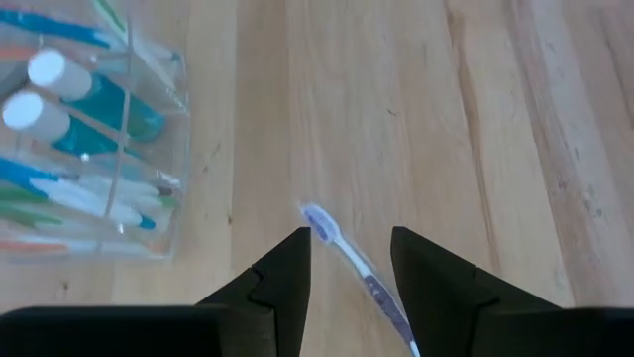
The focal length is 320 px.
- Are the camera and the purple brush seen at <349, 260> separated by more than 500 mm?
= No.
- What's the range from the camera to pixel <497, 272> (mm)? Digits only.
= 223
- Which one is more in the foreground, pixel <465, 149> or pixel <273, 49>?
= pixel <465, 149>
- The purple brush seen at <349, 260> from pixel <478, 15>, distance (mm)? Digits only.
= 237
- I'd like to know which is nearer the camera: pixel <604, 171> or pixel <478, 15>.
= pixel <604, 171>
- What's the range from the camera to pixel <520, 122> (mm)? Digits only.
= 249
